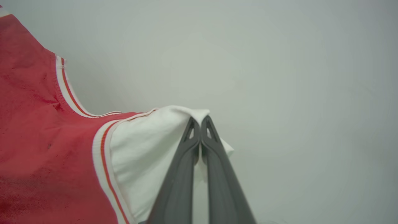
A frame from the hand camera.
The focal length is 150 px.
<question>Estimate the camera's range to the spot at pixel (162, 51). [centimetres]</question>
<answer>34.0 cm.</answer>
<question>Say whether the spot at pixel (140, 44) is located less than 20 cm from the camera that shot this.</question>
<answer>No.</answer>
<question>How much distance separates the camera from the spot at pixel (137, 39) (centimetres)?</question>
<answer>34.0 cm.</answer>
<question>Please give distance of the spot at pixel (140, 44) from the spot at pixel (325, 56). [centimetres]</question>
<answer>39.8 cm.</answer>
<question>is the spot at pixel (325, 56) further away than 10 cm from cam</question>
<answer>Yes.</answer>
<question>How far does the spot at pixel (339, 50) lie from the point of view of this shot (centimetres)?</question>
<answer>29.7 cm.</answer>
